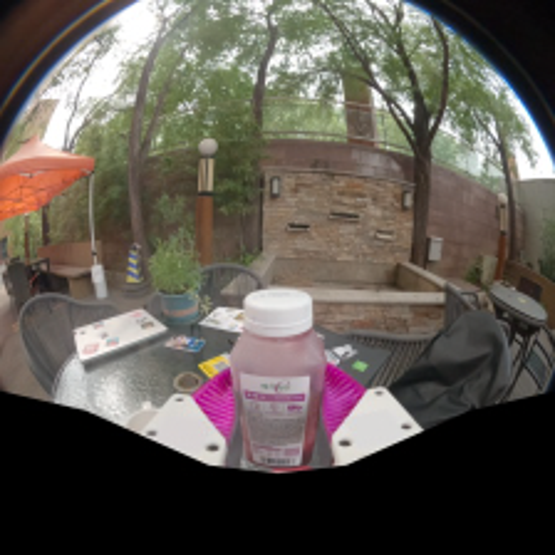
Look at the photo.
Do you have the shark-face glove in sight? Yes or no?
no
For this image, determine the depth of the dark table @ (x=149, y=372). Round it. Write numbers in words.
forty centimetres
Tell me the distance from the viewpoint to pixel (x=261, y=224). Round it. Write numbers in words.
three hundred forty centimetres
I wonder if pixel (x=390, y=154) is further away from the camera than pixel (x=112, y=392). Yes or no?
yes
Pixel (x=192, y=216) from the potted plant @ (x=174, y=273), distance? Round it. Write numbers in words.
two hundred twenty-five centimetres
